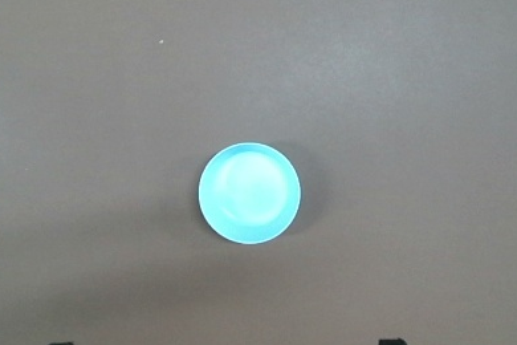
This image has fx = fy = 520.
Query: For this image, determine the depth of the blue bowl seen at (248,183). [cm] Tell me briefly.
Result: The blue bowl seen at (248,183) sits 64 cm from the camera.
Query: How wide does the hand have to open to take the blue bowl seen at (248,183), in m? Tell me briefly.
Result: The blue bowl seen at (248,183) measures 0.12 m across.
